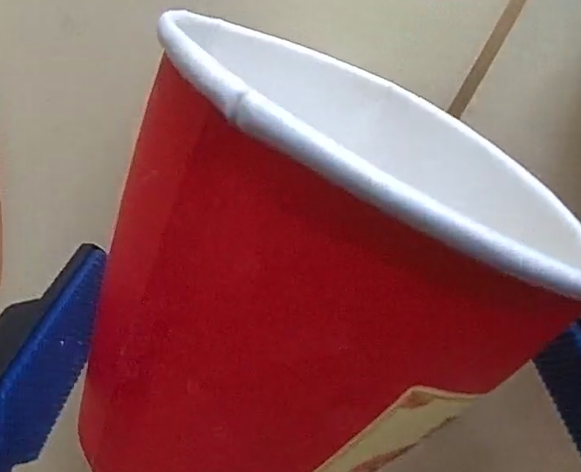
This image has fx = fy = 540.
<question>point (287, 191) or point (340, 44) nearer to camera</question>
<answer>point (287, 191)</answer>
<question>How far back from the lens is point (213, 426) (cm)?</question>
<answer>7.4 cm</answer>
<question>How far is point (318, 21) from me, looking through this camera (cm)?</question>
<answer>10.9 cm</answer>
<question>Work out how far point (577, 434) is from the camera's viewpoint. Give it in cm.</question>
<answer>7.9 cm</answer>
